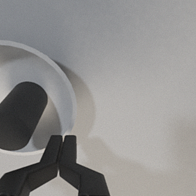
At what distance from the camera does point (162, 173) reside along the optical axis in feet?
0.690

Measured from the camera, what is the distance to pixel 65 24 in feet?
0.485

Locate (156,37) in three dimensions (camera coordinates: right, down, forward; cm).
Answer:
(4.1, -4.3, 15.0)

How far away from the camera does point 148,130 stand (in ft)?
0.615

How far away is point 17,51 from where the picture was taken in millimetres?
145

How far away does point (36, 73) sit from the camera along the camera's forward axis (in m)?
0.161

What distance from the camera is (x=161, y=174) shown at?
21.1 centimetres

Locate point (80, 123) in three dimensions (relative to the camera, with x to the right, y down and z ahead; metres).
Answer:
(-0.015, 0.022, 0.186)

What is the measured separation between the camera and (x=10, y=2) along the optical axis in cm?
14.2

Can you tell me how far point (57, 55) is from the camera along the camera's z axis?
0.520 ft
